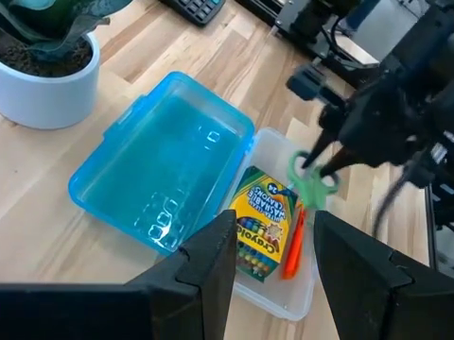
Input: In end-effector terms, how much left/right and up/down until the tool tip points at the red pen at column 294, row 243? Measure in cm. No need to be exact. Reply in plain English.
Output: For a straight-on approach to the red pen at column 294, row 243, shift the end effector 4 centimeters right and 16 centimeters down.
Input: How far in the gripper's pointing direction does the yellow-green crayon box at column 261, row 222 lie beyond the fingertips? Measure in cm. No need to be exact. Reply in plain English.
Output: Along the tool axis, the yellow-green crayon box at column 261, row 222 sits beyond the tool tip by 20 centimeters.
Input: How far does the TCP still need to travel forward to reach the level of the red pen at column 294, row 243? Measure in cm. No need to be exact. Reply in plain English.
Output: Measured along the approach axis, the fingertips are short of the red pen at column 294, row 243 by 23 centimeters.
